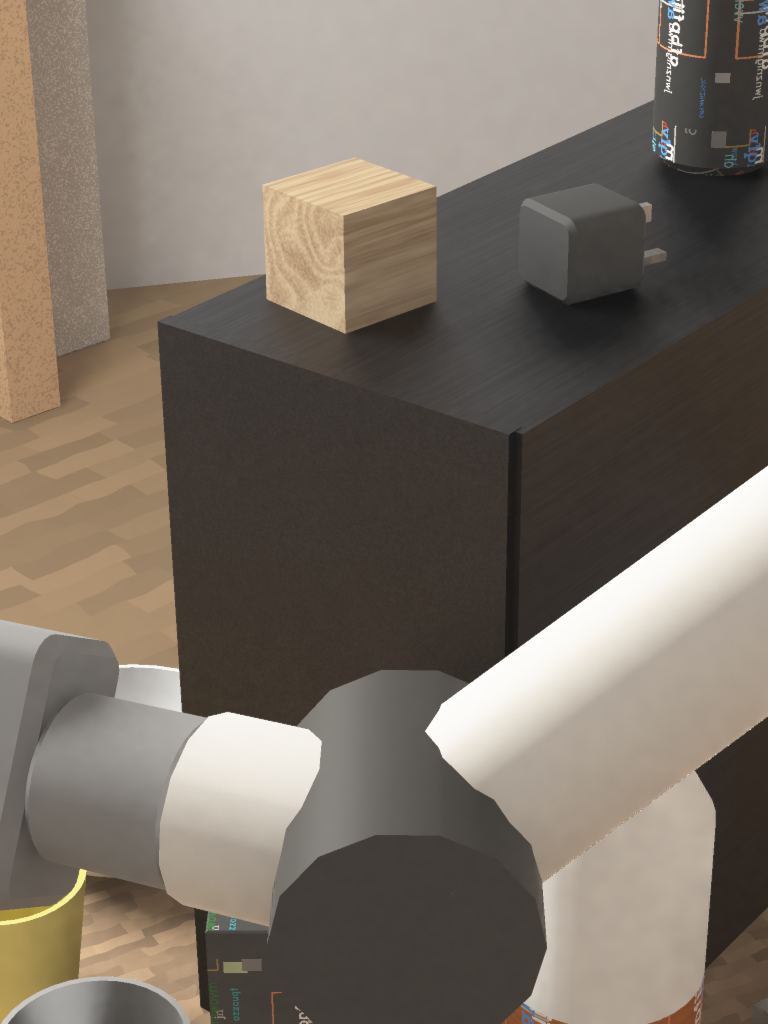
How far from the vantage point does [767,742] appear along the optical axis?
113.6 cm

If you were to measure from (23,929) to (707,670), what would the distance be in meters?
0.52

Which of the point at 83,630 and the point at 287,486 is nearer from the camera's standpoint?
the point at 287,486

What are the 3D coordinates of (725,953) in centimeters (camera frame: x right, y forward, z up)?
(18.3, 116.9, -23.7)

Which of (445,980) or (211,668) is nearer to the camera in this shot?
(445,980)

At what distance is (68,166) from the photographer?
331.0 centimetres

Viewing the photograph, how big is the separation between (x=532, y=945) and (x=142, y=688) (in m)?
0.70

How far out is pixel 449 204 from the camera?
108.5 cm

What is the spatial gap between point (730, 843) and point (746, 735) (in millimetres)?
63

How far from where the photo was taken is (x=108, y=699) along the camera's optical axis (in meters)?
0.71

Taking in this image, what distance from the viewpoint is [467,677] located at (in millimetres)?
917

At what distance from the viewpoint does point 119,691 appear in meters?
1.31

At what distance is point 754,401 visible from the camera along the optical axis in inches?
39.69

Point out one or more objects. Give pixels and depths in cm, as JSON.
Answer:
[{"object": "block", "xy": [350, 243], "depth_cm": 92.5}]

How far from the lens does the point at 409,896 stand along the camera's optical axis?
62.3 cm

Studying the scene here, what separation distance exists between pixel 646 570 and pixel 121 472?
8.026 ft

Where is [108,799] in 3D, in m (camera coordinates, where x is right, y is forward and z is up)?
(-0.085, 0.677, -0.089)

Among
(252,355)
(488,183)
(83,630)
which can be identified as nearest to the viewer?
(252,355)
